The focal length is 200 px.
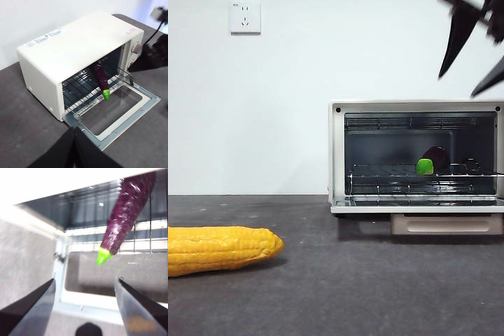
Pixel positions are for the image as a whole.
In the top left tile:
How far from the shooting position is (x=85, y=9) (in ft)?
3.294

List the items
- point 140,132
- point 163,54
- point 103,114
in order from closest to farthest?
point 163,54 < point 140,132 < point 103,114

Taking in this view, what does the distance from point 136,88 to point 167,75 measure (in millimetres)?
194

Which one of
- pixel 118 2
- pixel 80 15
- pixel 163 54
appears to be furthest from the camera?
pixel 118 2

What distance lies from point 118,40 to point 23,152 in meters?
0.446

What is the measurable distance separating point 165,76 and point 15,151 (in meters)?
0.616

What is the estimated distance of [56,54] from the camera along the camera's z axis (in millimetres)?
583

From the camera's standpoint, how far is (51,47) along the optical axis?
0.608 metres

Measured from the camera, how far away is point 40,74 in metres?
0.552

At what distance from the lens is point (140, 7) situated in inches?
52.70

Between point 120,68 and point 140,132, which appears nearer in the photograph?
point 140,132

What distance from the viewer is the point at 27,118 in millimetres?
676

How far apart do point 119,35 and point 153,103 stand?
0.244 m

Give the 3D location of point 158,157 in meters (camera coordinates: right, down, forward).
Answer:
(0.212, 0.210, 0.583)

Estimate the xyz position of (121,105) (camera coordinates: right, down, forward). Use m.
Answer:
(0.130, 0.077, 0.716)

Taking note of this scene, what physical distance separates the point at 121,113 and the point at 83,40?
276mm

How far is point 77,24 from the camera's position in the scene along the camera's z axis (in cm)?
69.9

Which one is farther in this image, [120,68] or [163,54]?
[120,68]

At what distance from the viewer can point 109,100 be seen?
0.734 m

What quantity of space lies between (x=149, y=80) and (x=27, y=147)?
51.6 cm

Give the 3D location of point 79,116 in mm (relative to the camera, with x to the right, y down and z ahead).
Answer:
(-15, 100, 622)

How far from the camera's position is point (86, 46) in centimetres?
61.0

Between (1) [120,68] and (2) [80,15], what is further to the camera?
(2) [80,15]
